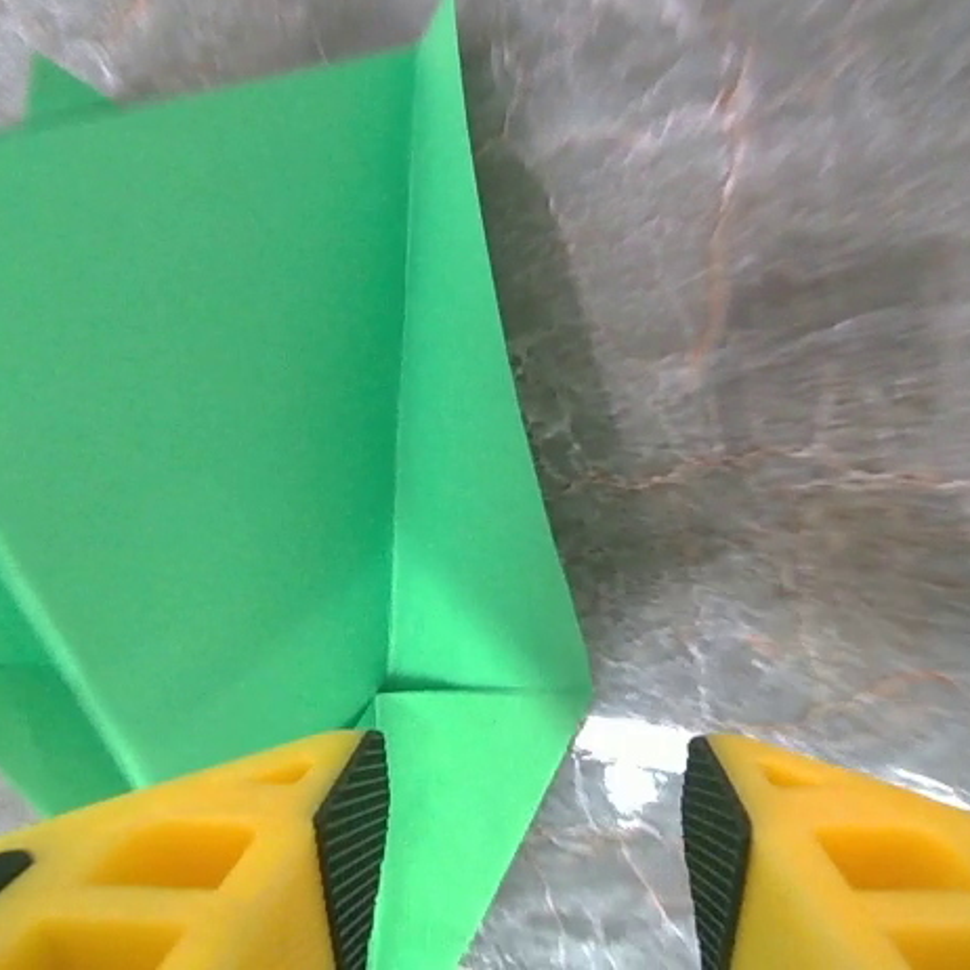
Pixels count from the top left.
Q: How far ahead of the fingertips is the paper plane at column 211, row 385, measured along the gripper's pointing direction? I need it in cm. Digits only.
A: 3.2
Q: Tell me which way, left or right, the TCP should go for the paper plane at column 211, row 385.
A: left
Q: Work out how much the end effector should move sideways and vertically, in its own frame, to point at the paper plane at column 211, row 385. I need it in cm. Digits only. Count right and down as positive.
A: (-4.3, -3.4)
